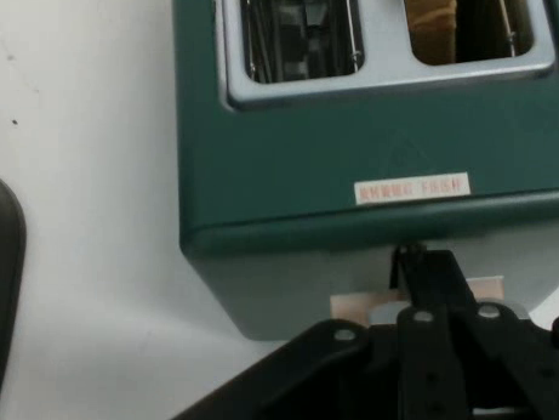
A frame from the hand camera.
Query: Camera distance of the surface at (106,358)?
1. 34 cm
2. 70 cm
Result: 1
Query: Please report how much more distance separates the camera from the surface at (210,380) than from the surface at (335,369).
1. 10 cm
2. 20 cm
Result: 2
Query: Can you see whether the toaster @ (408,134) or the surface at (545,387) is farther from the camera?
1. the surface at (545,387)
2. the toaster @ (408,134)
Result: 2
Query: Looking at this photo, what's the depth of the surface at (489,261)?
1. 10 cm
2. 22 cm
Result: 2
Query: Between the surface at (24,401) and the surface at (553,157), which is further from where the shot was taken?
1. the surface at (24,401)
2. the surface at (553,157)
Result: 1
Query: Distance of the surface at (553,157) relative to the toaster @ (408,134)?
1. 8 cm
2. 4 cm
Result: 2
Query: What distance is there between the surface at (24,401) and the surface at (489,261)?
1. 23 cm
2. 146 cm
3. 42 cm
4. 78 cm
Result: 1
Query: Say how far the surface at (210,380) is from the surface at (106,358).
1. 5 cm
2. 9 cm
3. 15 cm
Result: 1
